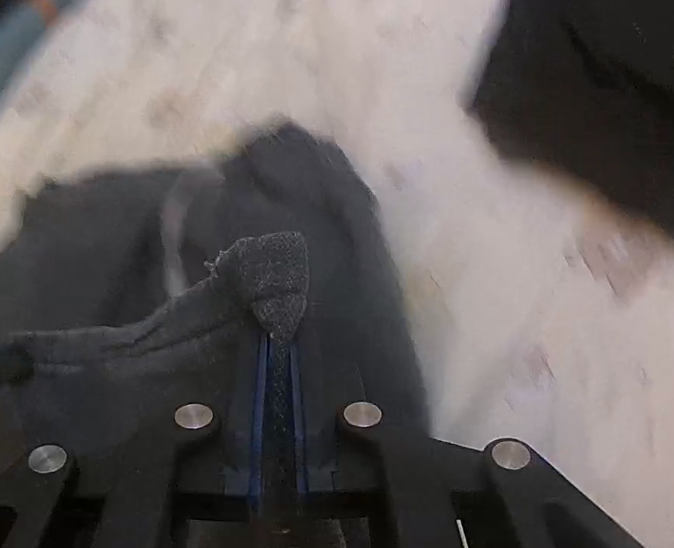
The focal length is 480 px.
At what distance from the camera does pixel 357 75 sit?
0.412 m

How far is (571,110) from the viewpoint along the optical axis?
10.40 inches

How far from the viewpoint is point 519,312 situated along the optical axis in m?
0.246

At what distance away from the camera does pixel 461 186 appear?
1.003 feet

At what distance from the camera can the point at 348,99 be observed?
0.400 meters

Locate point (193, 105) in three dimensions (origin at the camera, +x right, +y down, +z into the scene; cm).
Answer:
(-16.0, -18.8, 49.6)

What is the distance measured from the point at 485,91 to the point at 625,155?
0.386ft

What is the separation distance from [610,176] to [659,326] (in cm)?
9.5

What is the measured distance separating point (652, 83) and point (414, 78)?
0.675ft

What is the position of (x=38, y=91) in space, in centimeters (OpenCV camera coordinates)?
(-43.4, -25.5, 55.9)

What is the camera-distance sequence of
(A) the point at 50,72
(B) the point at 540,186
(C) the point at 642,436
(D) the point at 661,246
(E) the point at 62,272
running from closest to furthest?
(C) the point at 642,436 < (D) the point at 661,246 < (B) the point at 540,186 < (E) the point at 62,272 < (A) the point at 50,72

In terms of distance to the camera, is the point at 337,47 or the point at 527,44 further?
the point at 337,47

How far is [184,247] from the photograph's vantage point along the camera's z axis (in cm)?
35.5

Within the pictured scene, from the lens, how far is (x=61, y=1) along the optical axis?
2.275 feet

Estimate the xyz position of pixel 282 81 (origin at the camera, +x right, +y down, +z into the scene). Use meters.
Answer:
(-0.053, -0.195, 0.457)

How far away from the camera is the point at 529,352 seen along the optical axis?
9.13 inches

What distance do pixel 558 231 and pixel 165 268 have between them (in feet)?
0.926

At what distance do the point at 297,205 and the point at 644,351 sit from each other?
23.5 centimetres

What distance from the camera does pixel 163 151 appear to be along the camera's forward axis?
46.8 centimetres

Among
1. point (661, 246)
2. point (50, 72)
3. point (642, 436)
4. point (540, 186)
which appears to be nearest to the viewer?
point (642, 436)

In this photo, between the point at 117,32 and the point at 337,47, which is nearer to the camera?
the point at 337,47

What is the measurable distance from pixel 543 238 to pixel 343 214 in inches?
4.90

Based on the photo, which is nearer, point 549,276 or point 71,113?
point 549,276
